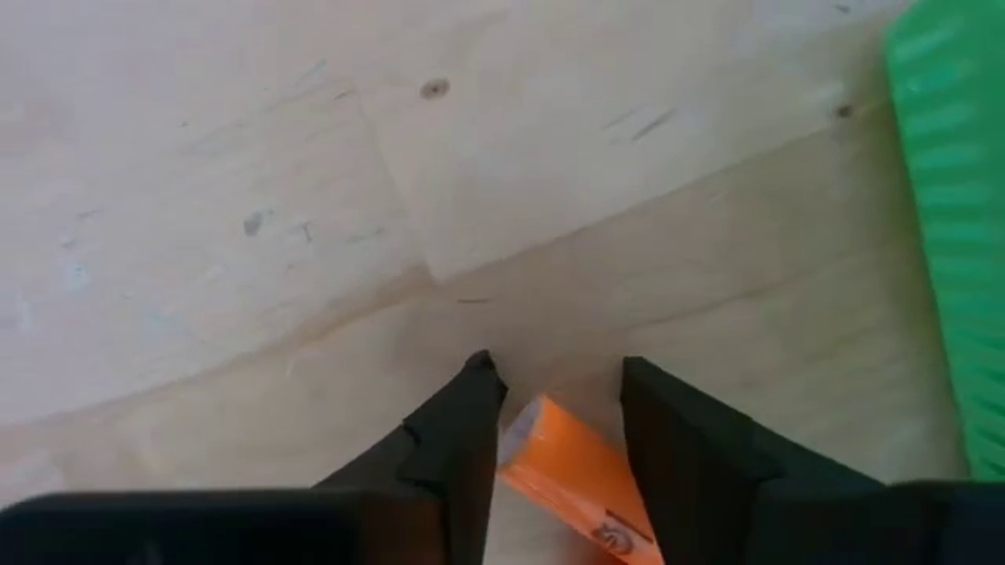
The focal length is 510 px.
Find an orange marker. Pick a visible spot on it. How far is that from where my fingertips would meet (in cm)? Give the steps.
Where the fingertips would meet: pixel (553, 376), depth ~ 11.0 cm
Orange marker: pixel (569, 481), depth ~ 9.8 cm
Ahead = object depth - fingertip depth = 9.8 - 11.0 = -1.2 cm
Right of the fingertips ~ 0.2 cm
Down from the fingertips ~ 1.8 cm
Total distance = sqrt(ahead**2 + right**2 + down**2) = sqrt((-1.2)**2 + 0.2**2 + 1.8**2) = 2.2 cm
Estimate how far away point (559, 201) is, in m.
0.10
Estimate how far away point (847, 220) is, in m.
0.09
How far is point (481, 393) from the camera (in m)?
0.09
